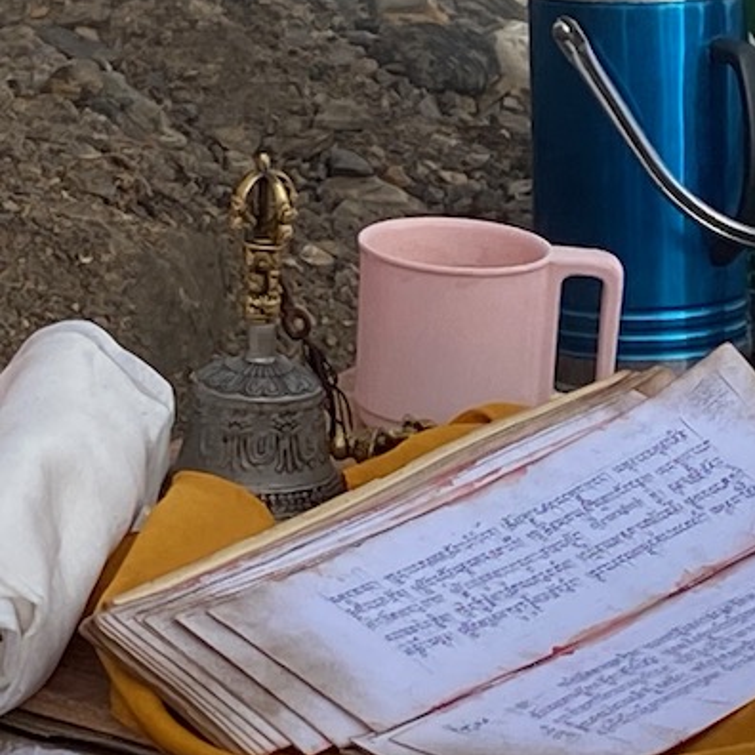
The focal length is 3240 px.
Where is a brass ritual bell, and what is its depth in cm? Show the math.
Location: (265, 384)
Opposite edges: (262, 155), (277, 517)
Size in pixels = √((277 − 262)² + (517 − 155)²) = 362 px
Physical size ≈ 17.5 cm
Depth = focal length × physical size ÷ size in pixels = 3240 × 17.5 ÷ 362 = 156.6 cm
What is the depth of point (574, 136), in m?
2.122
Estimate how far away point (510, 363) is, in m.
1.720
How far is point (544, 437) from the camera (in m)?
1.564
